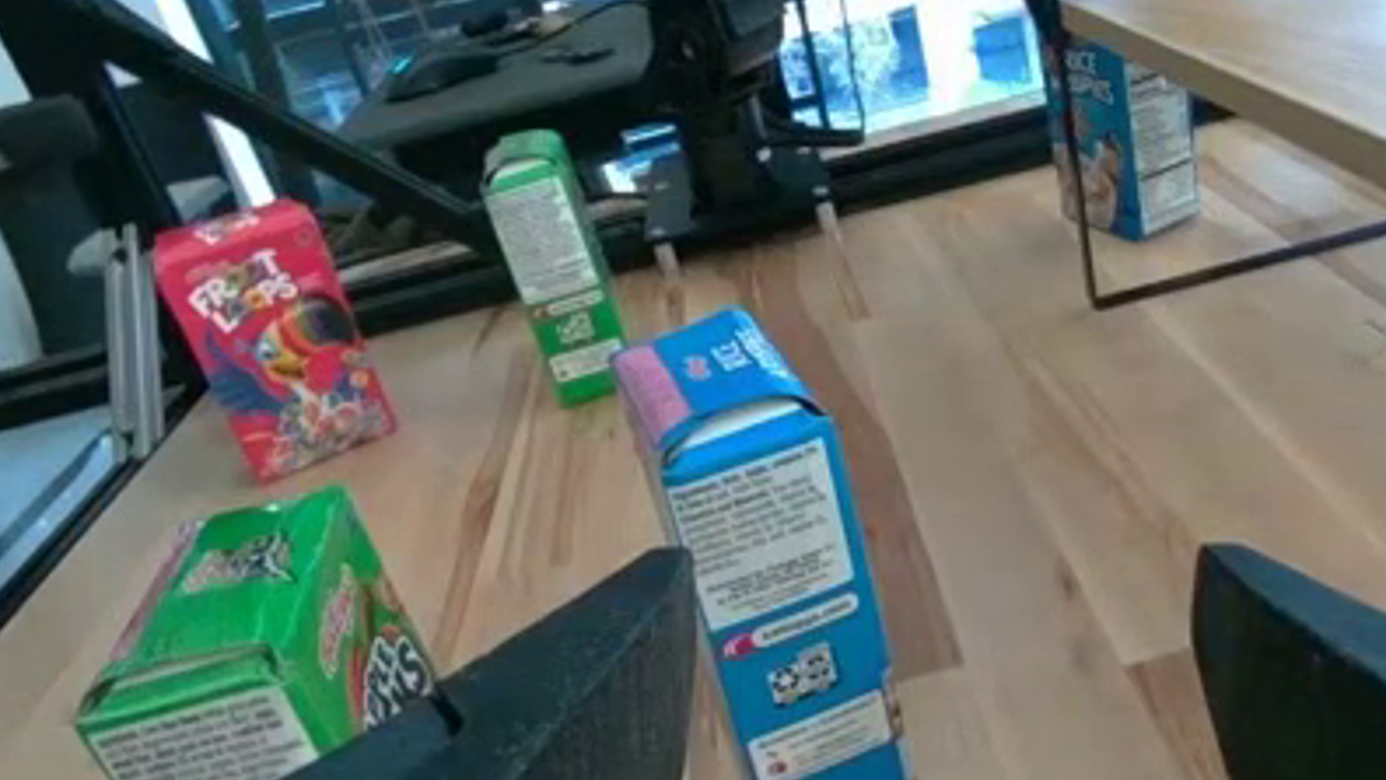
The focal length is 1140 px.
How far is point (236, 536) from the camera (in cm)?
25.5
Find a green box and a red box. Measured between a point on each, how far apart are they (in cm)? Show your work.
Green box: pixel (554, 253), depth ~ 54.7 cm
Red box: pixel (243, 267), depth ~ 54.5 cm
Difference across the image ~ 15.2 cm
Depth difference = 54.7 - 54.5 = 0.2 cm
Total distance = sqrt(difference across the image**2 + depth difference**2) = sqrt(15.2**2 + 0.2**2) = 15.2 cm
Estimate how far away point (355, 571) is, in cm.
26.9
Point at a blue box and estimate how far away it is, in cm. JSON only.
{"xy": [1135, 183], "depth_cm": 58.5}
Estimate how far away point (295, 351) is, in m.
0.568
